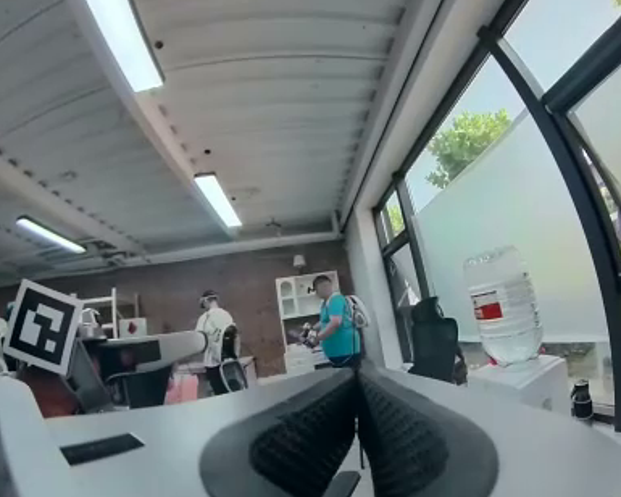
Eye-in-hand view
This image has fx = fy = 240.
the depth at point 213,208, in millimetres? Its depth is about 3307 mm.
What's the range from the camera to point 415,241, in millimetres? 2569 mm, roughly.
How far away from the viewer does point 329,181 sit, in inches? 144 in or so.
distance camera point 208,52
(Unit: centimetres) 155 cm from the camera.
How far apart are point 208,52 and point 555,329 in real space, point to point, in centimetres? I'd say 308 cm.
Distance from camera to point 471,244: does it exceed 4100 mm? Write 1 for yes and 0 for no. 0
